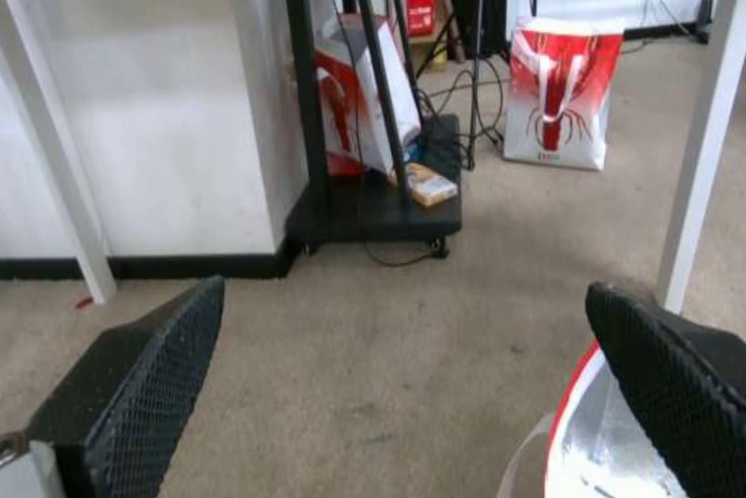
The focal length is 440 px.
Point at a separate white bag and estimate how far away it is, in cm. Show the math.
Location: (565, 94)
Edges: (510, 84), (609, 96)
Apparent size = √((609 - 510)² + (96 - 84)²) = 100 px
Actual size ≈ 26.4 cm
Depth = focal length × actual size / apparent size = 440 × 26.4 / 100 = 116.2 cm
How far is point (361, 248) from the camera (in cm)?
107.1
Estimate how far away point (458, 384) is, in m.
0.725
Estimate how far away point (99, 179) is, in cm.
100.0
